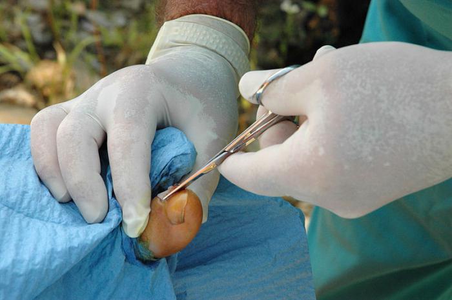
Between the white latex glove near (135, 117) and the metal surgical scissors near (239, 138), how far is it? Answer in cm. 7 cm
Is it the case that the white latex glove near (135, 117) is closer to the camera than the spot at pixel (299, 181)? Nope
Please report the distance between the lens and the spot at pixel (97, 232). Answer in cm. 42 cm
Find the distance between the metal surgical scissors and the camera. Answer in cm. 42 cm
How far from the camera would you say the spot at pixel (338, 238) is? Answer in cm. 63 cm
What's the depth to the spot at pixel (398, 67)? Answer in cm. 37 cm
